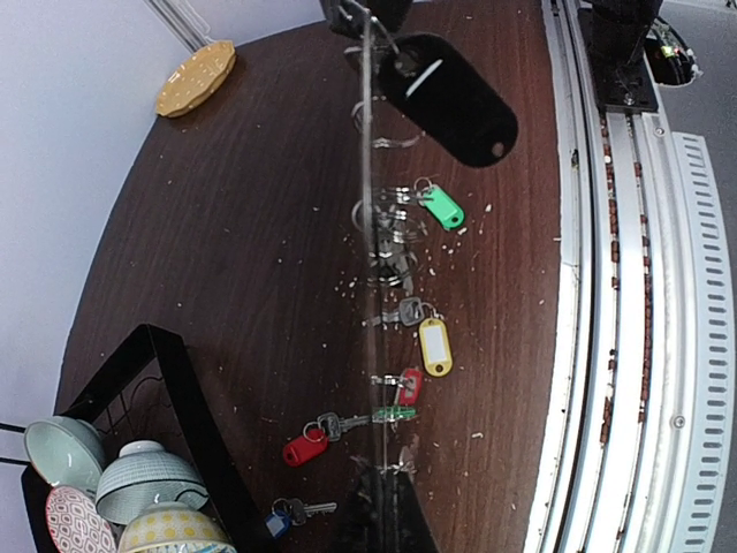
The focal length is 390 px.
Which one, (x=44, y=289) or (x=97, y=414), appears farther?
(x=44, y=289)

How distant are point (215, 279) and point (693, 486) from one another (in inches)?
20.02

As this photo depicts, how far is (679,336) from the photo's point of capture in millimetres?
244

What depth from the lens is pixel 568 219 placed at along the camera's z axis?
31.2 cm

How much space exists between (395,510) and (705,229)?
1.168 feet

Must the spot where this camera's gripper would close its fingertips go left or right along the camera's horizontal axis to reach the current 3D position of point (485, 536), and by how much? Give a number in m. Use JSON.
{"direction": "right", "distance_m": 0.080}

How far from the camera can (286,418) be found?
13.19 inches

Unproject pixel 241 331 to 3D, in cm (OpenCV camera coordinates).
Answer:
(-14.4, 4.5, 38.4)

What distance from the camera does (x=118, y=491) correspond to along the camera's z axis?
0.241m

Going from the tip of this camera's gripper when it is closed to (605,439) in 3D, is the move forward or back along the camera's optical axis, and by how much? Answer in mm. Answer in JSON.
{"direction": "forward", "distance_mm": 151}

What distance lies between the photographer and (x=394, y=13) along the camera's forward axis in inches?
3.22

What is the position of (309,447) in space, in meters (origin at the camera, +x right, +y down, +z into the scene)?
(-0.061, 0.139, 0.316)

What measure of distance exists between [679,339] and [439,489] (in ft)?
0.745

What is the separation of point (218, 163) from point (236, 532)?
0.459 m

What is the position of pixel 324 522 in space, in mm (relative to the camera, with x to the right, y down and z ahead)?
(-48, 202, 291)

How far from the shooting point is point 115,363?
0.360m

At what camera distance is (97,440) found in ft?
1.150

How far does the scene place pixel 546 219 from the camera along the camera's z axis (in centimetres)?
31.7

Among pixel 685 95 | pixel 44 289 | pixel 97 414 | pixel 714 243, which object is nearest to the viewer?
pixel 714 243

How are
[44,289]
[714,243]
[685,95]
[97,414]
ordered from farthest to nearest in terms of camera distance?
[44,289] > [97,414] > [685,95] > [714,243]

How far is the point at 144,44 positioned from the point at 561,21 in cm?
74.3

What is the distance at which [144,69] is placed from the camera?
23.09 inches

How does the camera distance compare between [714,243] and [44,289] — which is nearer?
[714,243]

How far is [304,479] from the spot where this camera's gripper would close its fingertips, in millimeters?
255

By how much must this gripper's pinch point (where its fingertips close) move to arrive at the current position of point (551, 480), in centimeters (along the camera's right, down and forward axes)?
(12.9, 9.3, 15.5)

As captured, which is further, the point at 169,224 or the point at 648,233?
the point at 169,224

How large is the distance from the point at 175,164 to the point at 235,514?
1.688 feet
